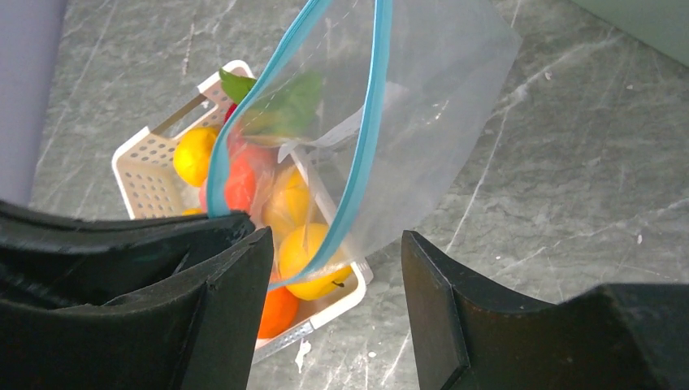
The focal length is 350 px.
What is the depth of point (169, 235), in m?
0.17
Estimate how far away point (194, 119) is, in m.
0.46
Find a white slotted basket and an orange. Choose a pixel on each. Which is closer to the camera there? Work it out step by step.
White slotted basket: at (158, 197), depth ≈ 45.8 cm
Orange: at (194, 148), depth ≈ 41.3 cm
Compare the depths: 41.3 < 45.8
Closer to the camera: orange
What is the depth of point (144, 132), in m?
0.42
